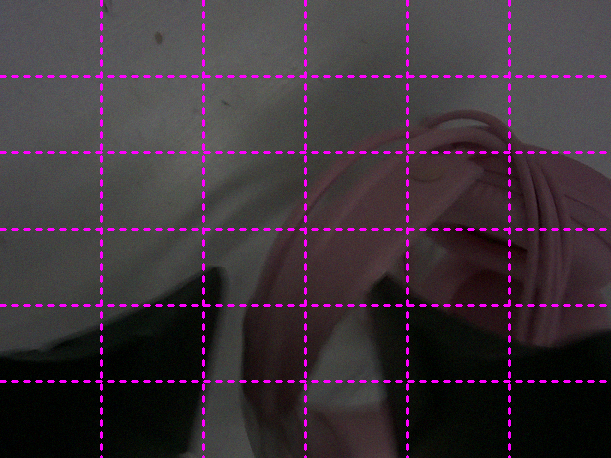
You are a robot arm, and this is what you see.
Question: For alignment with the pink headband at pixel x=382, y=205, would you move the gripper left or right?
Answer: right

